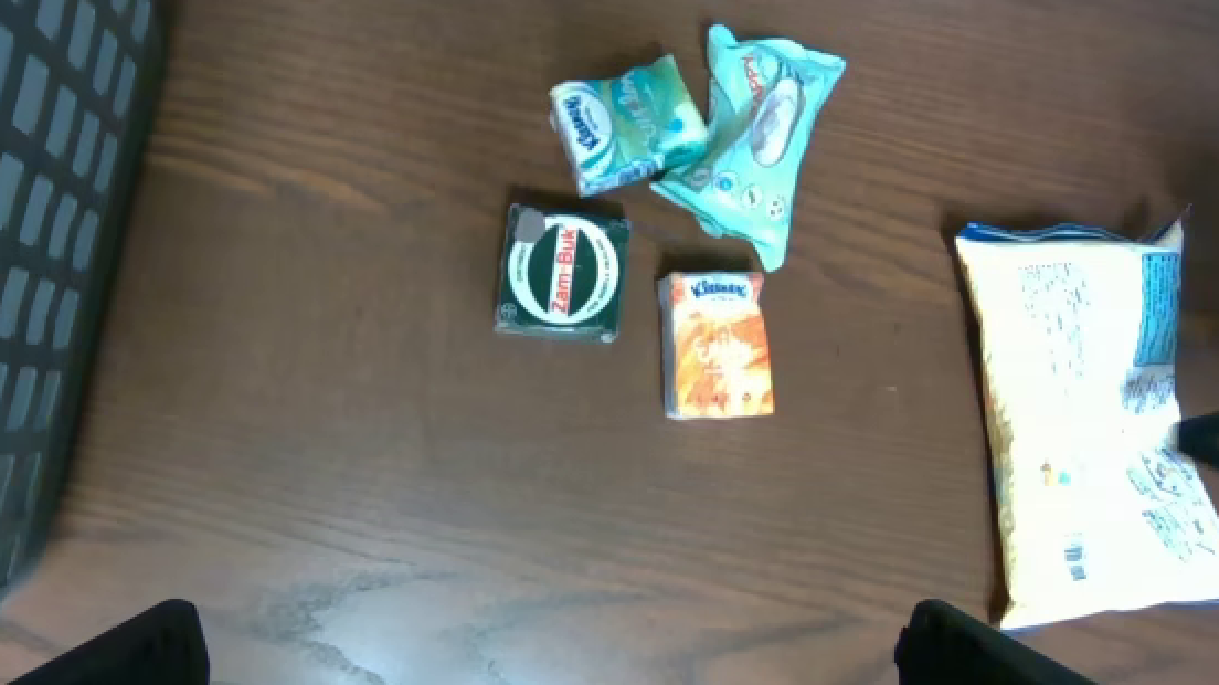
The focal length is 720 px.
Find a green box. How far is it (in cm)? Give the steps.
Pixel: (568, 246)
Opposite edges: (554, 337), (570, 214)
Size in pixels = sqrt((570 - 554)**2 + (337 - 214)**2) = 124 px
Actual size ~ 6.3 cm
Distance = focal length * actual size / size in pixels = 720 * 6.3 / 124 = 36.6 cm
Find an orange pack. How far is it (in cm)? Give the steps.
Pixel: (714, 332)
Opposite edges: (711, 272), (720, 415)
Size in pixels = sqrt((720 - 711)**2 + (415 - 272)**2) = 143 px
Actual size ~ 7.2 cm
Distance = focal length * actual size / size in pixels = 720 * 7.2 / 143 = 36.3 cm
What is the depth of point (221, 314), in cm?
36.8
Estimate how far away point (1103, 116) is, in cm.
42.3
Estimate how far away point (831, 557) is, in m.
0.389
